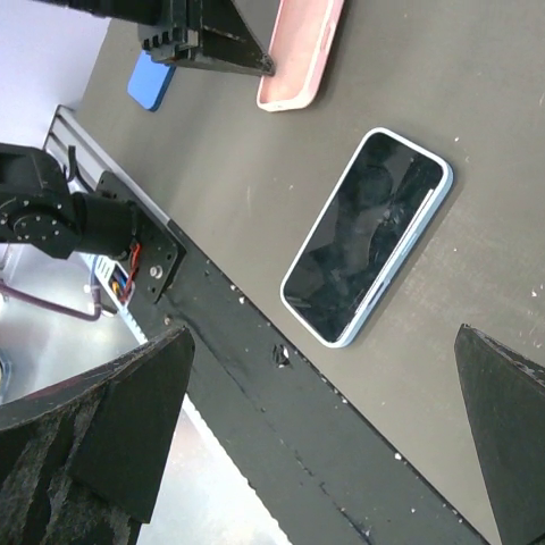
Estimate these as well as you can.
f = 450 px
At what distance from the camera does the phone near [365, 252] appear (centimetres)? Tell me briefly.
Roughly 31.0 cm.

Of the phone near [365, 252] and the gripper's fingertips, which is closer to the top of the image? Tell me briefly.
The phone near [365, 252] is closer to the top edge than the gripper's fingertips.

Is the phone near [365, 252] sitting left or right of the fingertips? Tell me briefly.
It's right for the phone near [365, 252].

